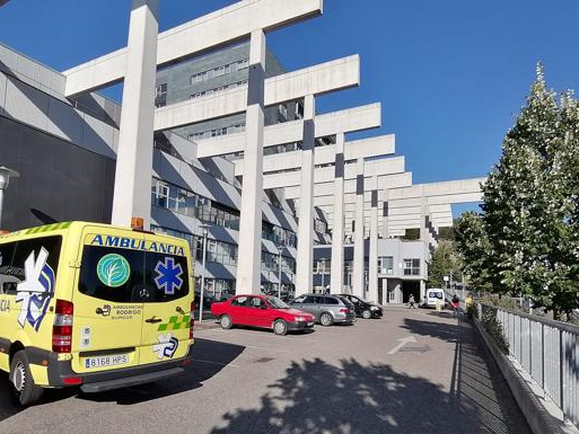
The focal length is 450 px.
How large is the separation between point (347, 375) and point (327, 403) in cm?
226

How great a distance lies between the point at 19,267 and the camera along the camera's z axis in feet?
22.3

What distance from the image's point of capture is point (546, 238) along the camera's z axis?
34.3ft

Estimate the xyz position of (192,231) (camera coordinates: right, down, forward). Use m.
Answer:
(-6.61, 1.00, 30.62)

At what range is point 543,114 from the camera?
11.7 m

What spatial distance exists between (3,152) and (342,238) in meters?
23.0

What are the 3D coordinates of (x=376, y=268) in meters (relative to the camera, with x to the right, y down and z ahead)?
(8.75, 5.23, 45.03)

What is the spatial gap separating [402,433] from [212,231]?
28511 millimetres

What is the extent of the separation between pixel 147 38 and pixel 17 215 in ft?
31.3

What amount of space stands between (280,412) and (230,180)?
3162cm

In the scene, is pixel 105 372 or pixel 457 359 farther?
pixel 457 359

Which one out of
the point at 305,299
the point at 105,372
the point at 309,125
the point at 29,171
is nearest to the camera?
the point at 105,372

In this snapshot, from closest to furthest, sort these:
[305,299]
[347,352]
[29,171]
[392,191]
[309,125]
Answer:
[347,352] → [29,171] → [305,299] → [309,125] → [392,191]

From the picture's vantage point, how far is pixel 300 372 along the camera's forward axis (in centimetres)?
931

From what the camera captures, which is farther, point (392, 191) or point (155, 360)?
point (392, 191)

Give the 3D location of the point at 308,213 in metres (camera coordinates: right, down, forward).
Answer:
(1.24, -0.22, 28.83)

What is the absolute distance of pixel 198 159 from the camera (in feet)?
107

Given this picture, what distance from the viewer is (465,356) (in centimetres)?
1232

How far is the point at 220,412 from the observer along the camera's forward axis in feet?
20.6

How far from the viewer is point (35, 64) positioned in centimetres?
2142

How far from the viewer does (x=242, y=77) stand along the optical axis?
160 feet

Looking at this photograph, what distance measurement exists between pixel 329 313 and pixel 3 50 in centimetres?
1917

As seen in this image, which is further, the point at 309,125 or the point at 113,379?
the point at 309,125
